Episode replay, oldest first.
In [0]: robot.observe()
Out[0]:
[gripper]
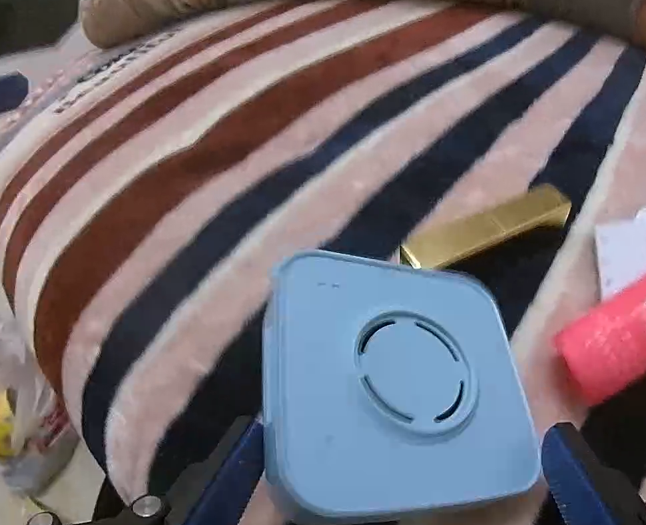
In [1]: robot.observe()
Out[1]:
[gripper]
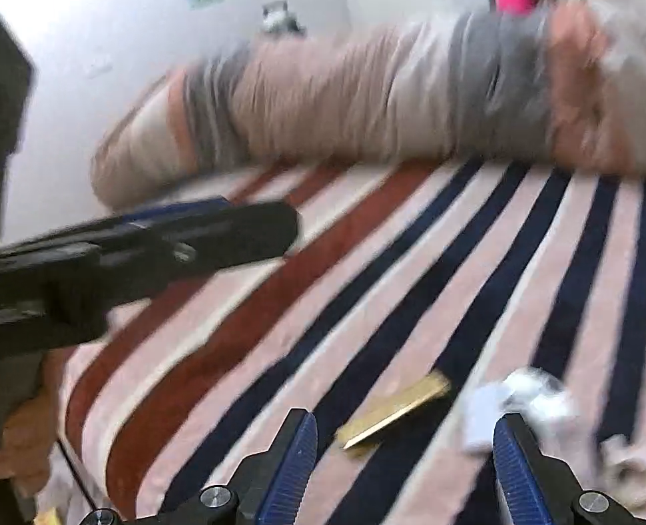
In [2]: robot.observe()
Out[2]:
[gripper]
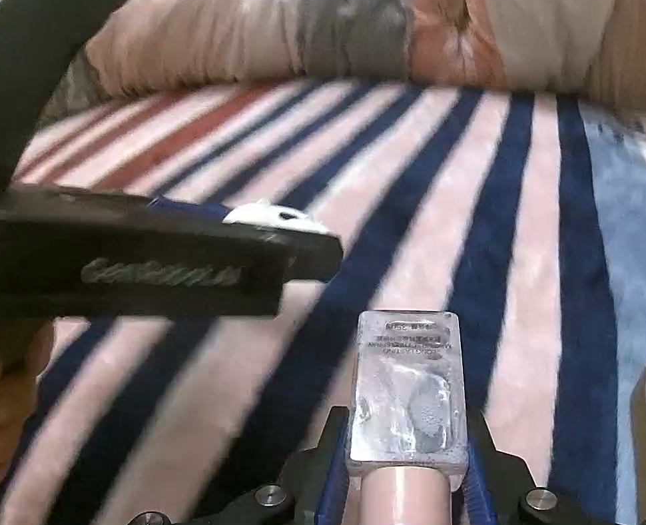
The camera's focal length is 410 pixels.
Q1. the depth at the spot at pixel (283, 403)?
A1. approximately 17.3 centimeters

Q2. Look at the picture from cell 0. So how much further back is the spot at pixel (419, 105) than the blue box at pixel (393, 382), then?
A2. approximately 16.8 centimeters

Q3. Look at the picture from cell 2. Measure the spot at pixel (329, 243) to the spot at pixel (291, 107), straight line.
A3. approximately 37.7 centimeters

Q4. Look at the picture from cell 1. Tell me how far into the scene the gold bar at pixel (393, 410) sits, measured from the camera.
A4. approximately 27.2 centimeters

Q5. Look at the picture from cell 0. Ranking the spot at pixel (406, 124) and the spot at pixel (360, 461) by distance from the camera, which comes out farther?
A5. the spot at pixel (406, 124)

